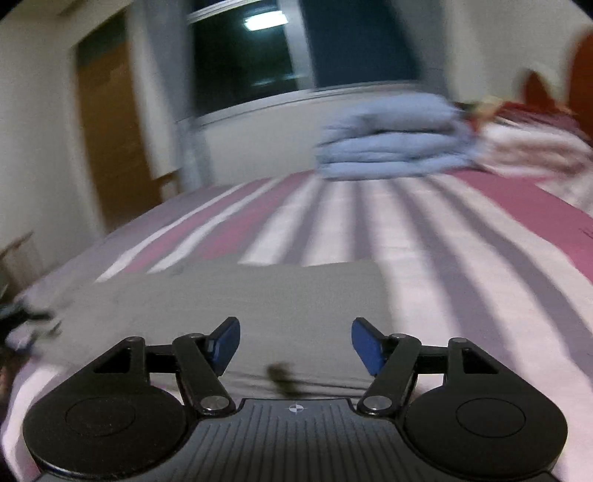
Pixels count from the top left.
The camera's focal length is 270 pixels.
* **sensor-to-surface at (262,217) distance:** 621 mm
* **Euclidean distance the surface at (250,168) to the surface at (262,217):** 1289 mm
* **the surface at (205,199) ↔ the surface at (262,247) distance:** 715 mm
